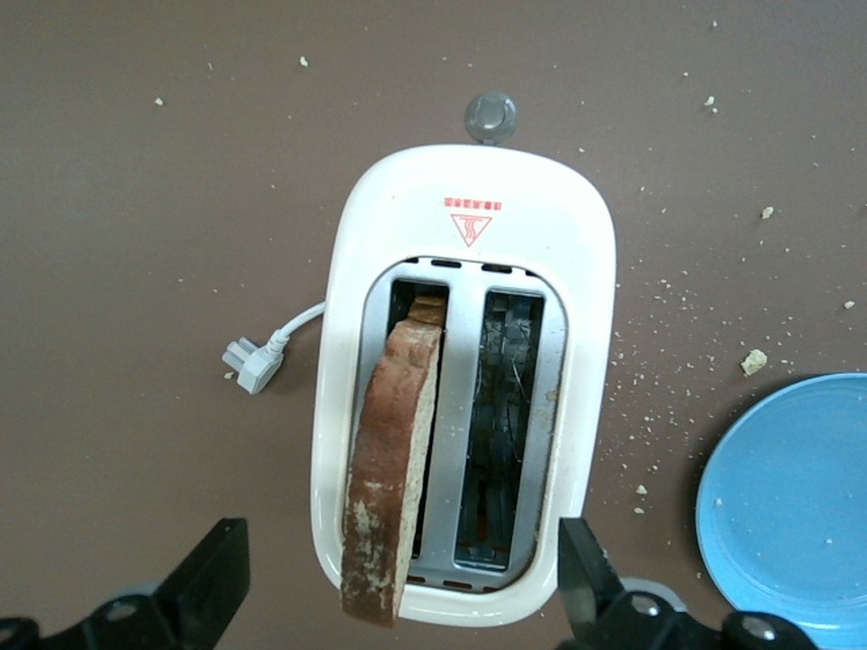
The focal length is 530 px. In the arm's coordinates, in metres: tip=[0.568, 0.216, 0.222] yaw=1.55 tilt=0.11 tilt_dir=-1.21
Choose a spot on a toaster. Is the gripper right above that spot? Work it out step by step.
Toaster: pixel (461, 203)
Where the gripper would land: (408, 519)
Gap right in the picture ≈ 0.014 m
Gap up in the picture ≈ 0.107 m
Picture right, in the arm's axes = (cos(yaw), sin(yaw)) = (cos(1.55), sin(1.55)) = (0.021, 1.000)
Picture up, in the arm's axes = (-sin(yaw), cos(yaw)) = (-1.000, 0.021)
Move = gap right × picture right + gap up × picture up = 0.014 × (0.021, 1.000) + 0.107 × (-1.000, 0.021) = (-0.107, 0.016) m
Target = tip + move = (0.568, 0.216) + (-0.107, 0.016) = (0.461, 0.232) m
Distance to move = √((-0.107)² + 0.016²) = 0.108 m
Lined up (within 0.02 m)? 0.108 ≥ 0.02, so no
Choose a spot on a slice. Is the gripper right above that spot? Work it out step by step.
Slice: pixel (394, 474)
Where the gripper would land: (408, 519)
Gap right in the picture ≈ -0.003 m
Gap up in the picture ≈ 0.017 m
Picture right, in the arm's axes = (cos(yaw), sin(yaw)) = (cos(1.55), sin(1.55)) = (0.021, 1.000)
Picture up, in the arm's axes = (-sin(yaw), cos(yaw)) = (-1.000, 0.021)
Move = gap right × picture right + gap up × picture up = -0.003 × (0.021, 1.000) + 0.017 × (-1.000, 0.021) = (-0.017, -0.003) m
Target = tip + move = (0.568, 0.216) + (-0.017, -0.003) = (0.551, 0.213) m
Distance to move = √((-0.017)² + (-0.003)²) = 0.017 m
Lined up (within 0.02 m)? 0.017 < 0.02, so yes
